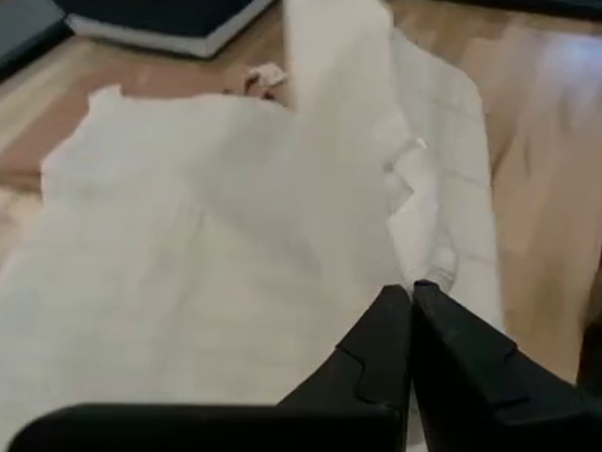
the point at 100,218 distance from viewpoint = 47.6 cm
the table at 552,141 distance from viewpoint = 46.2 cm
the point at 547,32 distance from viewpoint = 58.3 cm
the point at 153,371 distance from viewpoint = 37.2 cm
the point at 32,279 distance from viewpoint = 44.5 cm
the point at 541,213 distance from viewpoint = 40.9 cm
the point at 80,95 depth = 59.6 cm
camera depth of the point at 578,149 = 45.2 cm
